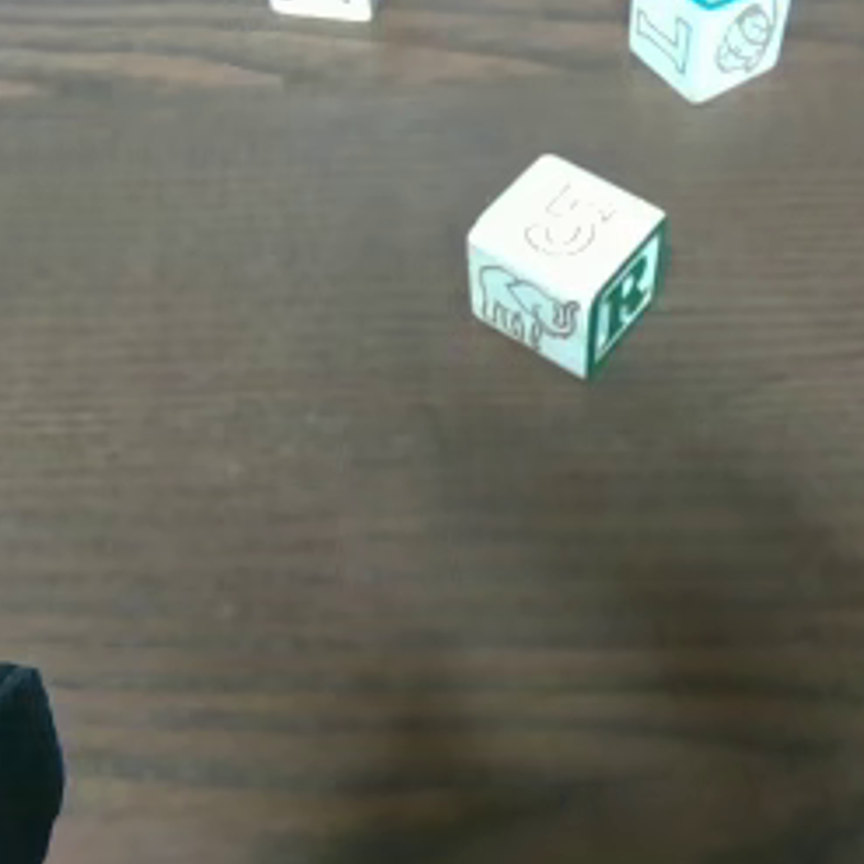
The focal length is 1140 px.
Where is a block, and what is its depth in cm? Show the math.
Position in the image: (571, 239)
Opposite edges: (518, 342), (611, 182)
Apparent span = sqrt((611 - 518)**2 + (342 - 182)**2) = 185 px
Real span ~ 3.9 cm
Distance = focal length * real span / apparent span = 1140 * 3.9 / 185 = 24.0 cm
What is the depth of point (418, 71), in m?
0.301
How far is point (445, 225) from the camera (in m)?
0.269
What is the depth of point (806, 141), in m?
0.289
